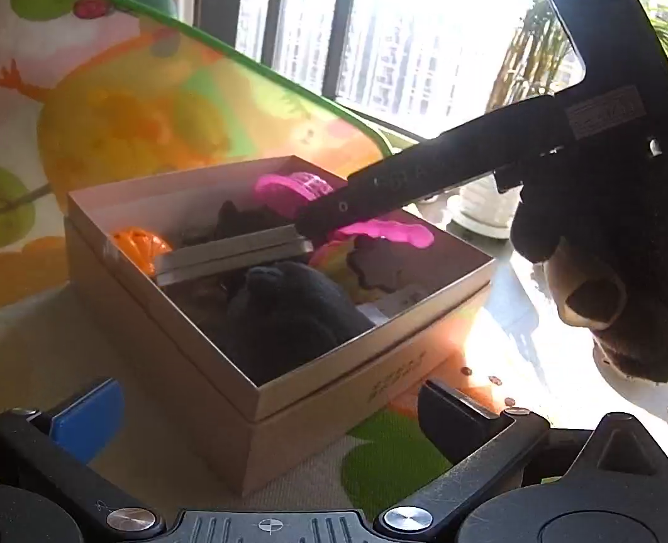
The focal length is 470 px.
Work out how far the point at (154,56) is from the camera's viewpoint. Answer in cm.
approximately 40.9 centimeters
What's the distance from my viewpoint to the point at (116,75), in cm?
approximately 39.3 centimeters
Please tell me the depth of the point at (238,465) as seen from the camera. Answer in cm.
approximately 17.3 centimeters
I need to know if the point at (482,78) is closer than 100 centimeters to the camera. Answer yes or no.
no
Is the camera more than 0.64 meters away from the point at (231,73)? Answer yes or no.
no
